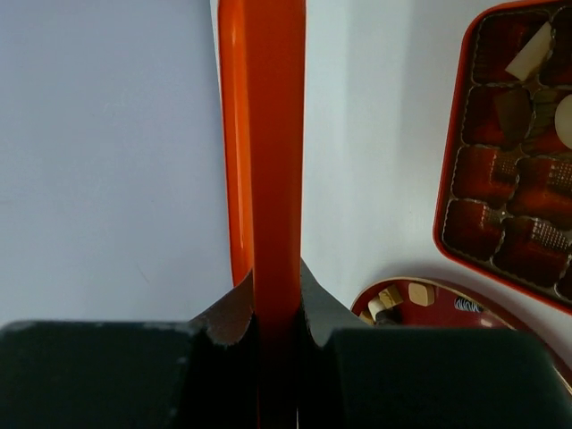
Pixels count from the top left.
**Question:** For this image, determine the depth of the spot at (78, 180). Give it in centimeters.
**Answer:** The camera is 66.1 cm from the spot at (78, 180).

**Question:** Depth check: is the spot at (49, 154) in front of the spot at (470, 238) from the camera's point of view? True or false?
**Answer:** False.

**Question:** What's the camera depth reading for the spot at (92, 263)? Give it in centimeters.
**Answer:** Roughly 71.3 cm from the viewpoint.

**Question:** Which is nearest the camera out of the spot at (488, 172) and the spot at (441, 44)?
**Answer:** That would be the spot at (488, 172).

**Question:** Depth to the spot at (480, 172), please. Give it in centimeters.
**Answer:** 26.8 cm.

